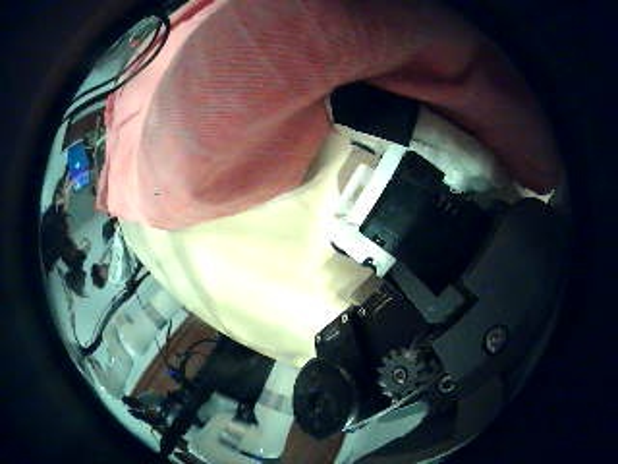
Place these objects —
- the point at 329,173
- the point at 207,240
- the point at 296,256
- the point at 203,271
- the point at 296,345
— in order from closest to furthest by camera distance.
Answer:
the point at 329,173 → the point at 296,256 → the point at 207,240 → the point at 203,271 → the point at 296,345

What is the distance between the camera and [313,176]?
0.06m

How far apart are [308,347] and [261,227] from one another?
0.17m

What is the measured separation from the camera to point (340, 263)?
0.08 m

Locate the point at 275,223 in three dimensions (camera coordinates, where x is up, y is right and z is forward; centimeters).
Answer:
(0.3, -1.6, 8.0)

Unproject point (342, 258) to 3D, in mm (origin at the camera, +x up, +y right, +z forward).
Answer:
(-17, 22, 78)

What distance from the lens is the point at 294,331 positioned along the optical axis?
142 millimetres

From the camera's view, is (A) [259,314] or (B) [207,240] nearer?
(B) [207,240]

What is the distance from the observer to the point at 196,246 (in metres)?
0.12

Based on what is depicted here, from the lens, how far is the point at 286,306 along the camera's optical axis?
4.64 inches

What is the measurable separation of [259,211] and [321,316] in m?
0.10

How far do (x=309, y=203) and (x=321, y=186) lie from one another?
10 millimetres

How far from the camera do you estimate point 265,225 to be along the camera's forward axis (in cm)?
8.3

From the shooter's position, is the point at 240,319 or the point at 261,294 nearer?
the point at 261,294

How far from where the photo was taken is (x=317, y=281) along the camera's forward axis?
3.62 inches

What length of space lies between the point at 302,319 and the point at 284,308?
2.1 centimetres

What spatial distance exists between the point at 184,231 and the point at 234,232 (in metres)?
0.07

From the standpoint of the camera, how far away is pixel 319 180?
0.207ft

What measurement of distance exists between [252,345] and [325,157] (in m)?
0.36

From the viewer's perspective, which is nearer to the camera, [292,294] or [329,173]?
[329,173]

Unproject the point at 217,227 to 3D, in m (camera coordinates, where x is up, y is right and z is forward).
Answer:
(0.001, -0.064, 0.098)

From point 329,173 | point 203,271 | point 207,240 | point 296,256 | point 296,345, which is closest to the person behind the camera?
point 329,173

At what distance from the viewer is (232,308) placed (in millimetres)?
164
